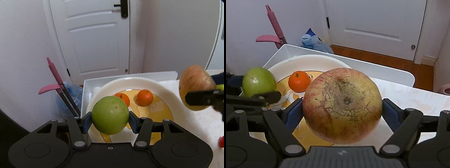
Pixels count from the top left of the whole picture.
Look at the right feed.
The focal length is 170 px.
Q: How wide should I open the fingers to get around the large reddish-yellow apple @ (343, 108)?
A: 6.2 cm
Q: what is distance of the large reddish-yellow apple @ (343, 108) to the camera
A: 11.2 cm
